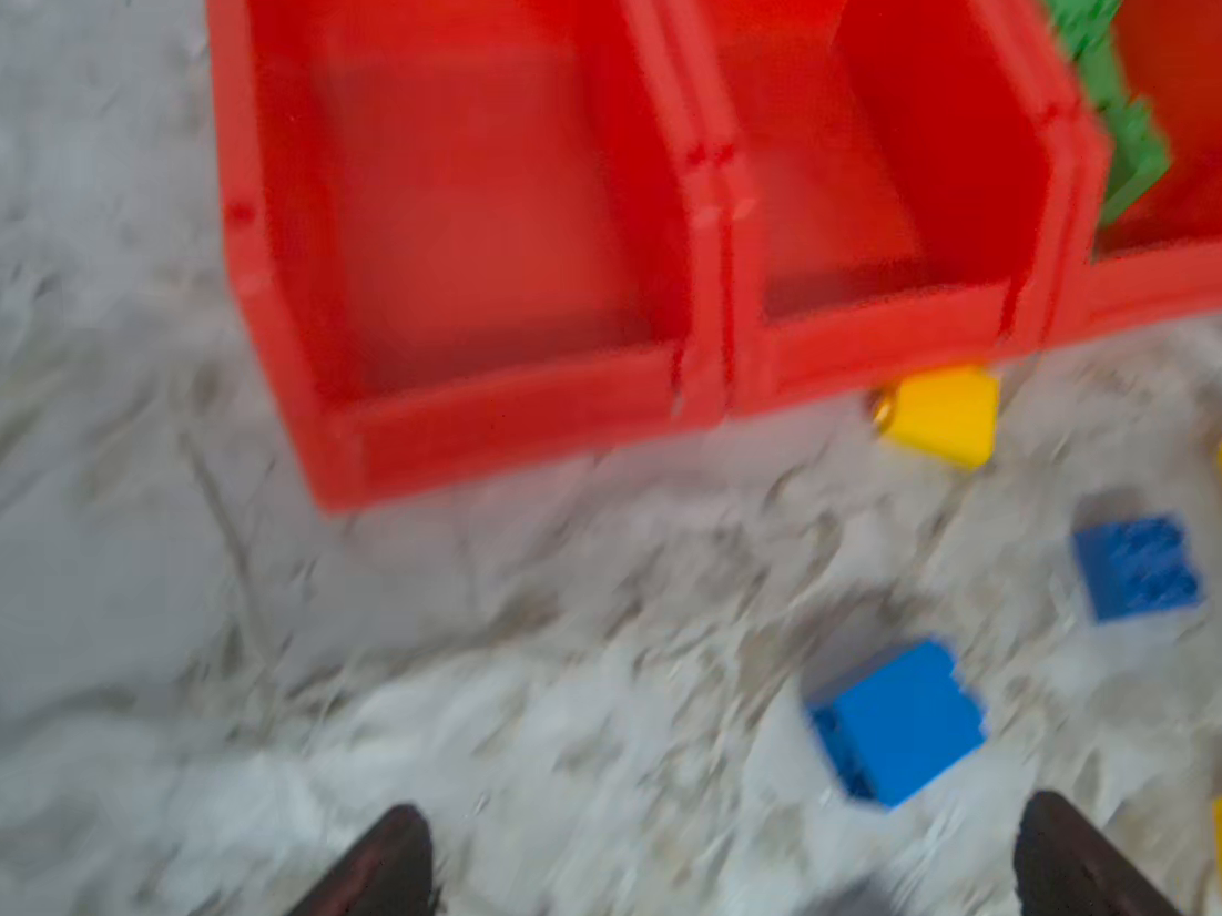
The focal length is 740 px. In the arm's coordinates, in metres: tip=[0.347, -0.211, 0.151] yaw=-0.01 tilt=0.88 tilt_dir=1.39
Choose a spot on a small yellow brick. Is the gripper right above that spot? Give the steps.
Small yellow brick: pixel (938, 409)
Going straight down, the gripper lands at: (615, 807)
Error right in the image ≈ 0.108 m
Error up in the image ≈ 0.121 m
Image right, in the arm's axes = (cos(yaw), sin(yaw)) = (cos(-0.01), sin(-0.01)) = (1.000, -0.010)
Image up, in the arm's axes = (-sin(yaw), cos(yaw)) = (0.010, 1.000)
Move = error right × image right + error up × image up = 0.108 × (1.000, -0.010) + 0.121 × (0.010, 1.000) = (0.109, 0.120) m
Target = tip + move = (0.347, -0.211) + (0.109, 0.120) = (0.456, -0.091) m
Distance to move = √(0.109² + 0.120²) = 0.162 m
Lined up (within 0.02 m)? 0.162 ≥ 0.02, so no
